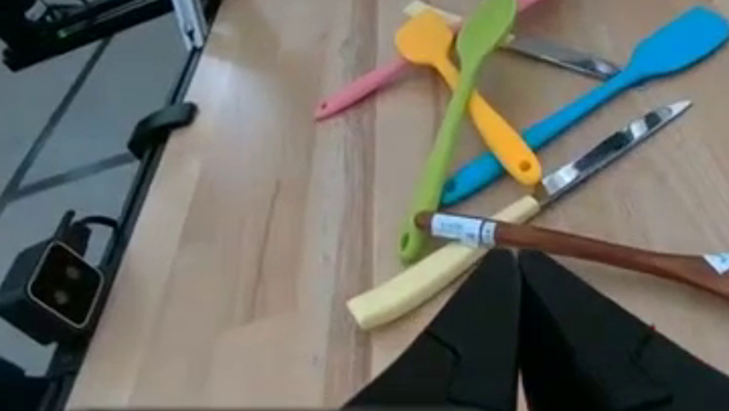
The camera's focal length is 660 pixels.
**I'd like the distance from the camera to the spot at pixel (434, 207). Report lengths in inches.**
14.0

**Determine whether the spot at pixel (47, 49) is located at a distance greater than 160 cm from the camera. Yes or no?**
no

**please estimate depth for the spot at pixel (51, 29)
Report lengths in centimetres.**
80.9

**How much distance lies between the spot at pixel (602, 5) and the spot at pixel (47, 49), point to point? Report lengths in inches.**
25.9

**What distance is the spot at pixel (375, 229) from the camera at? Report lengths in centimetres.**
38.4

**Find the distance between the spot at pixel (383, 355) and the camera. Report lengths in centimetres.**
32.3

